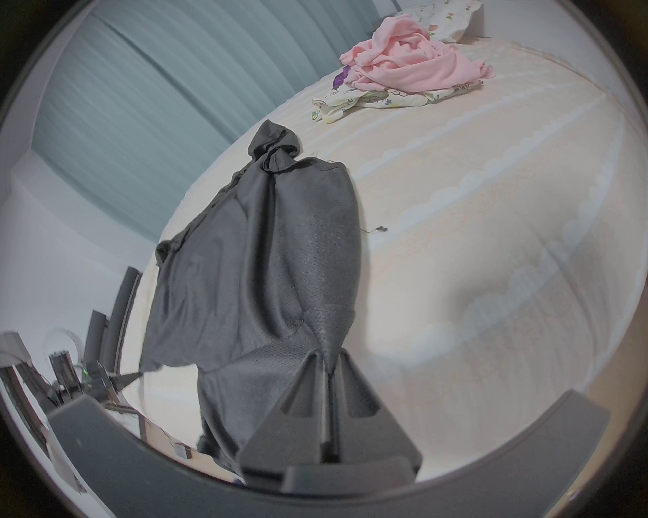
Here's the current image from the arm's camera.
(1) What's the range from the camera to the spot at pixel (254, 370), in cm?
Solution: About 11 centimeters from the camera.
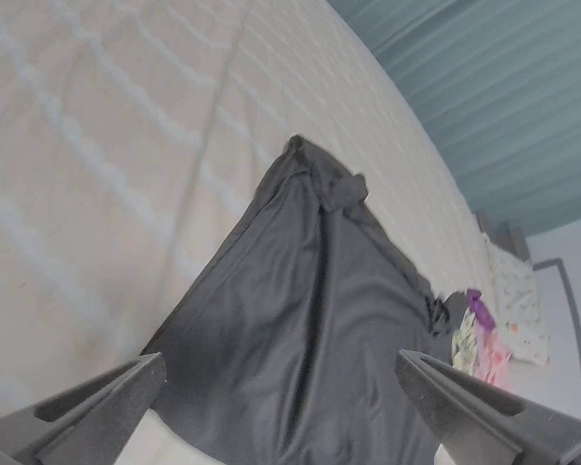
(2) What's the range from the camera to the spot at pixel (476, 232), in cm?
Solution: About 119 centimeters from the camera.
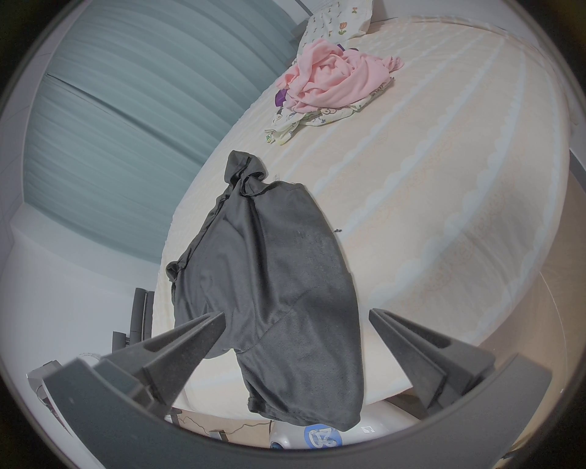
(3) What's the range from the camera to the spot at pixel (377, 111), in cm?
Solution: About 19 centimeters from the camera.
